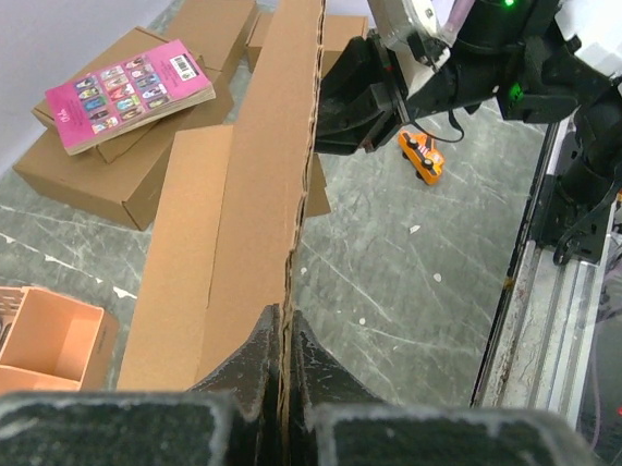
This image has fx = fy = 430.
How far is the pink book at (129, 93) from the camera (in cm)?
55.2
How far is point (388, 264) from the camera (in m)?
0.520
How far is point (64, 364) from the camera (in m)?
0.486
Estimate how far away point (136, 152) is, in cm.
55.3
